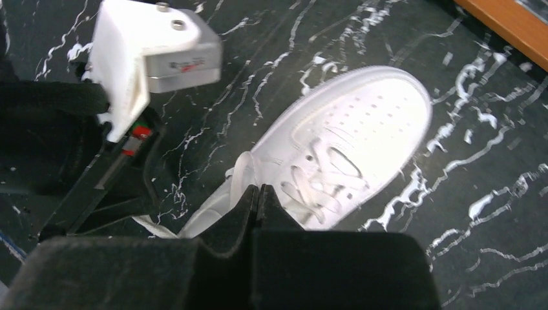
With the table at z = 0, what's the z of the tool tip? about 0.126 meters
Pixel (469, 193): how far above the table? about 0.000 meters
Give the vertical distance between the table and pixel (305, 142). about 0.061 meters
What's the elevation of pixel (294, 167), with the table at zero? about 0.073 meters
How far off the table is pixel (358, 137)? about 0.061 meters
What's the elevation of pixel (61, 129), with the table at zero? about 0.148 meters
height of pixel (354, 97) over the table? about 0.048 meters
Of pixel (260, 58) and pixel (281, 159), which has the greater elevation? pixel (281, 159)
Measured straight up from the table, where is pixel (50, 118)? about 0.153 meters
